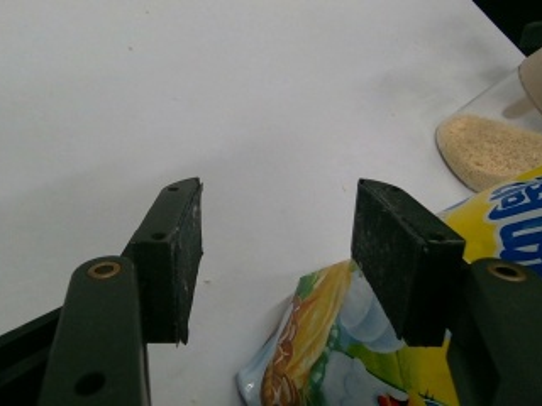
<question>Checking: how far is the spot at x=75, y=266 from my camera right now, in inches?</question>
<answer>Approx. 6.0 inches.</answer>
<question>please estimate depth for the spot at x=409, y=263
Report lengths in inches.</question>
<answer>Approx. 3.1 inches.</answer>
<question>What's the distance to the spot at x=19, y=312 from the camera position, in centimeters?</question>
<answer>Approx. 13.5 centimeters.</answer>
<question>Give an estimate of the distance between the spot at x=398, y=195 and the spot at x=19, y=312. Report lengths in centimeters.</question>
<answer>Approx. 14.3 centimeters.</answer>
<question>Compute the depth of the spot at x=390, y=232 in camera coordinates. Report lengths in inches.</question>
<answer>Approx. 3.4 inches.</answer>
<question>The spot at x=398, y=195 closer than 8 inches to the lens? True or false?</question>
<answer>True.</answer>
